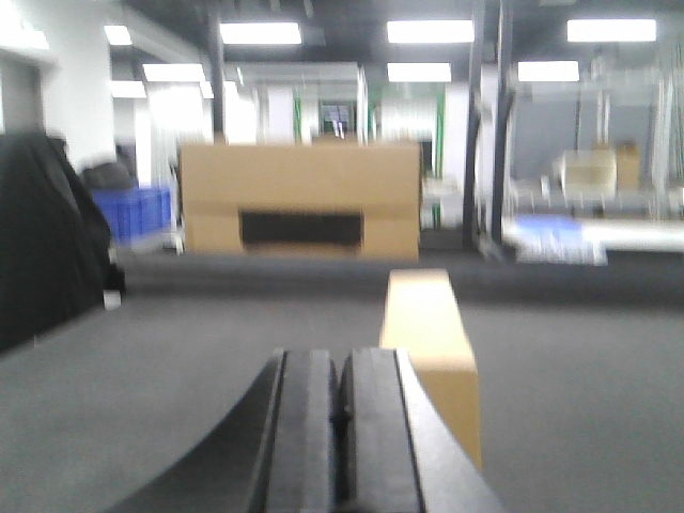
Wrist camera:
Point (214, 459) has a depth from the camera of 8cm.
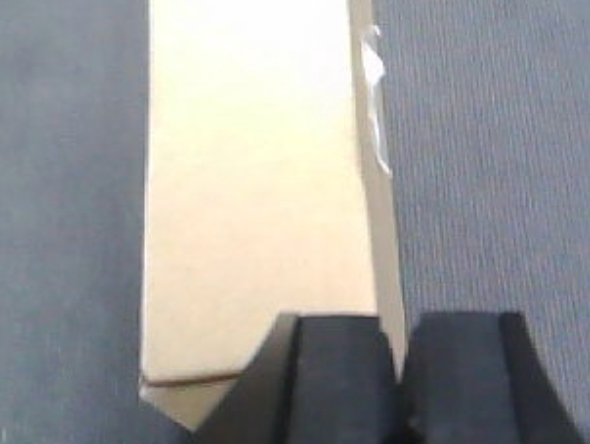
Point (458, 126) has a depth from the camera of 40cm.
